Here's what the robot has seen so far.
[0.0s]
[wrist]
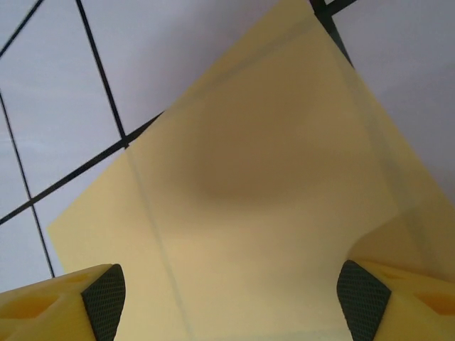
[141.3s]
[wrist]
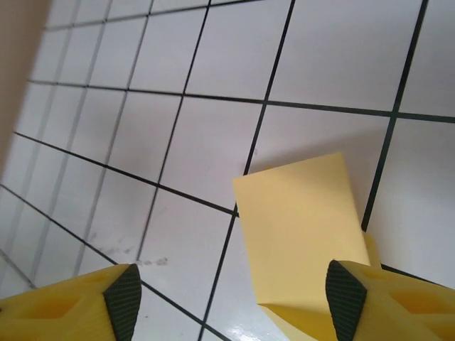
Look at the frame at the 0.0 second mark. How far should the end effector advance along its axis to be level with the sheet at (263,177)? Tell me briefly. Around 2.3 cm forward.
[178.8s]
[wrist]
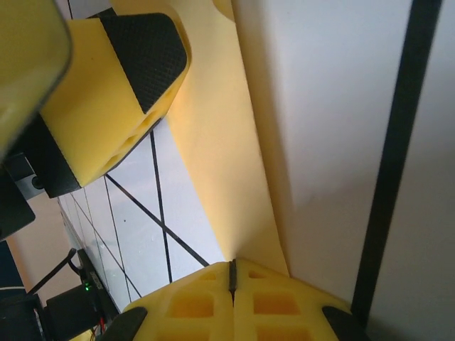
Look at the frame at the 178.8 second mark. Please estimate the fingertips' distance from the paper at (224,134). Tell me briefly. Estimated at 4.7 cm.
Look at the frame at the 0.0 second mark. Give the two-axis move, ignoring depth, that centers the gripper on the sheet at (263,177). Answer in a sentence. The move is 1.1 cm to the right and 2.5 cm up.
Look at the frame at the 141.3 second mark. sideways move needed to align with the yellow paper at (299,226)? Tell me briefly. Something like 4.7 cm to the right.
